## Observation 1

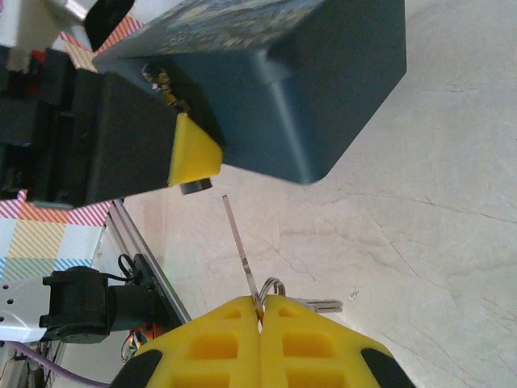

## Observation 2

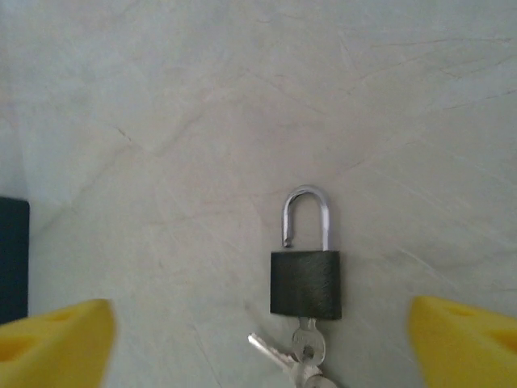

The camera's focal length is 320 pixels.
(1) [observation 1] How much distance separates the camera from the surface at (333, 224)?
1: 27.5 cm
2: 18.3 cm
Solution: 1
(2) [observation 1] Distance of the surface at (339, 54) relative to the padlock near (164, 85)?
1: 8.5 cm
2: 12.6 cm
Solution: 1
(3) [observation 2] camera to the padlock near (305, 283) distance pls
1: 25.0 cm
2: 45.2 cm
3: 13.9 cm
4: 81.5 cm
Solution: 3
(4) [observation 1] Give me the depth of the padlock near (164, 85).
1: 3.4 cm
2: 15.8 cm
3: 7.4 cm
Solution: 2
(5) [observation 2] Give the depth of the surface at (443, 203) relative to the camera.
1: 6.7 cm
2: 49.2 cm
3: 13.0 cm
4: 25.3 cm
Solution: 3
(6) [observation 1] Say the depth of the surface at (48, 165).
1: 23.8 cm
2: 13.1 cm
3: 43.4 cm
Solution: 2
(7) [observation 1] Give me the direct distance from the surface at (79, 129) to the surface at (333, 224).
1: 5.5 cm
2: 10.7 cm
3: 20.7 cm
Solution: 3
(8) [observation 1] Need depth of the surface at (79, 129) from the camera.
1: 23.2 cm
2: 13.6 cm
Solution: 2
